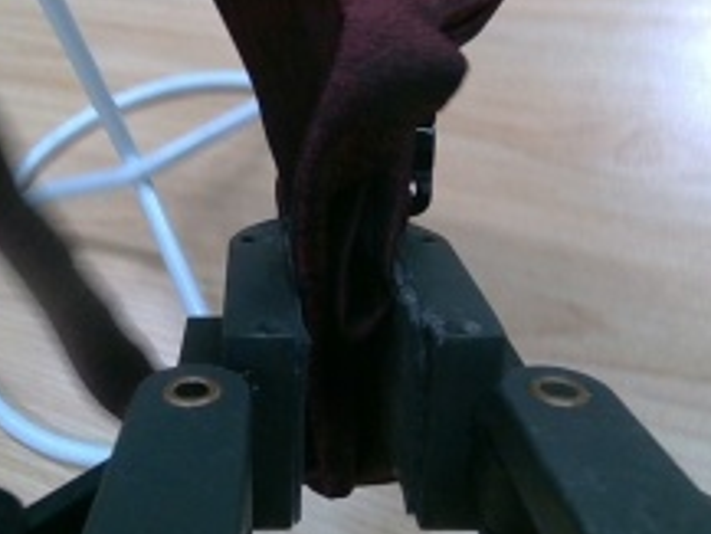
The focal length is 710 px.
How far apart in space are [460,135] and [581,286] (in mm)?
60

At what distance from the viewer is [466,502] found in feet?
0.265

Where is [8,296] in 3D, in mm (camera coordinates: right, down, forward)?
(-104, 9, 204)

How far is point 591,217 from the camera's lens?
0.194 metres

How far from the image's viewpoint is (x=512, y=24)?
239 mm

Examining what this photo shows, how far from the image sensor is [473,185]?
20.6 cm

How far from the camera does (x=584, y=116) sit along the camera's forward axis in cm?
21.4

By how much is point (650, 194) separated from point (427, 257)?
0.403 feet

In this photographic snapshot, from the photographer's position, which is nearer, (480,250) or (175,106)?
(480,250)

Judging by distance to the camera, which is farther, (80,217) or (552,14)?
(552,14)

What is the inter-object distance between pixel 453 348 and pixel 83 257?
16.2cm

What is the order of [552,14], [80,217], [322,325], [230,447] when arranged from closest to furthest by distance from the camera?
[230,447]
[322,325]
[80,217]
[552,14]

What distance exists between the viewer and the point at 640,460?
0.065m

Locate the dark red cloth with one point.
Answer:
(355, 34)

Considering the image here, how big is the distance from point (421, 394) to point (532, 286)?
0.114 m

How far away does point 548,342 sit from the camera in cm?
17.6

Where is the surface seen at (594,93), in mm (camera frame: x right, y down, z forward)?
(70, -52, 219)

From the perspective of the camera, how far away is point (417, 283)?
0.087 meters
